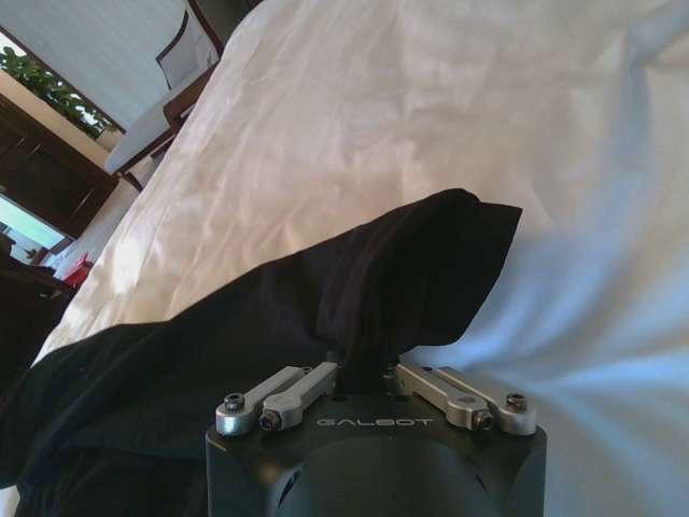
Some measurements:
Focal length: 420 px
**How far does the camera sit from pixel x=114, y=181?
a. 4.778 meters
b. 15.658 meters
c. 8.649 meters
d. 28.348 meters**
a

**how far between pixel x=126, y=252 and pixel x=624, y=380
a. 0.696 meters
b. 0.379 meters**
a

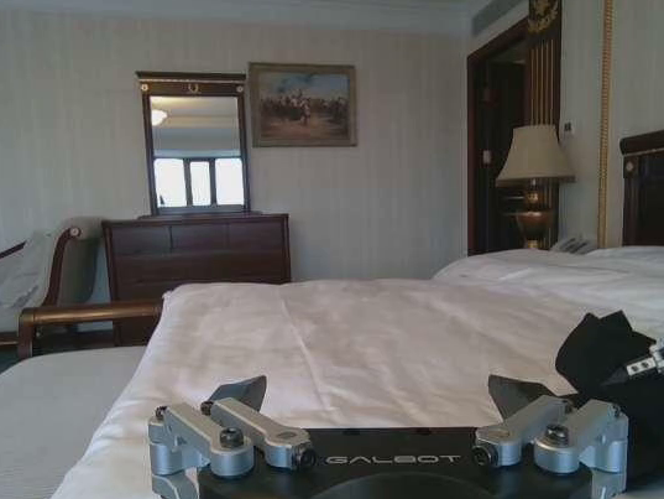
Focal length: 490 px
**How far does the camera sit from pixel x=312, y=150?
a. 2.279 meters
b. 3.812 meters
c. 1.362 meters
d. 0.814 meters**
b

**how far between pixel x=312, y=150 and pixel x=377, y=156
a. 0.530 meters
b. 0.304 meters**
a

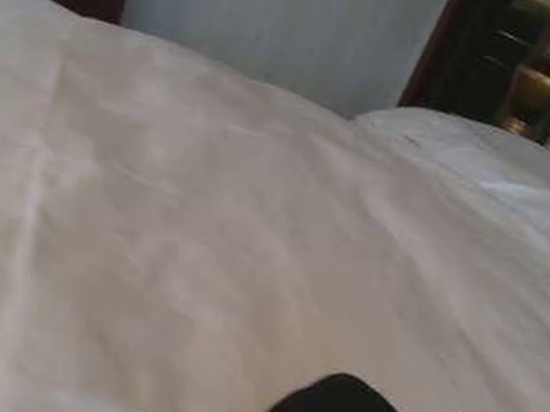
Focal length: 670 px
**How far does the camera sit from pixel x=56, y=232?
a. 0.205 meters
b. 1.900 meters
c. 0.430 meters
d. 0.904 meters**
c

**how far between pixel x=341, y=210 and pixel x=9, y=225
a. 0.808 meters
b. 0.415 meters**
b

